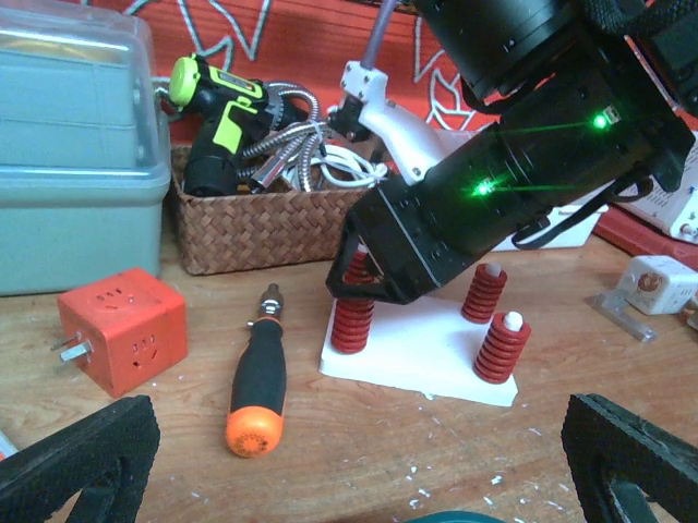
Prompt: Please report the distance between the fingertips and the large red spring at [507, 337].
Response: around 9.8 inches

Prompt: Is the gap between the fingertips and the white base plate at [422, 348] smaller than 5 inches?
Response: no

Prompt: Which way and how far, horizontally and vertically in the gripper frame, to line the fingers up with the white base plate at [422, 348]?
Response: 2.1 inches to the right, then 5.9 inches down

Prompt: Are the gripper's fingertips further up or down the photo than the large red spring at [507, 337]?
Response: down

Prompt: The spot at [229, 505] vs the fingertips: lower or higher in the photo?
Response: lower

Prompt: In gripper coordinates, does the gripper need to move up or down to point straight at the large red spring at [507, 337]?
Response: down

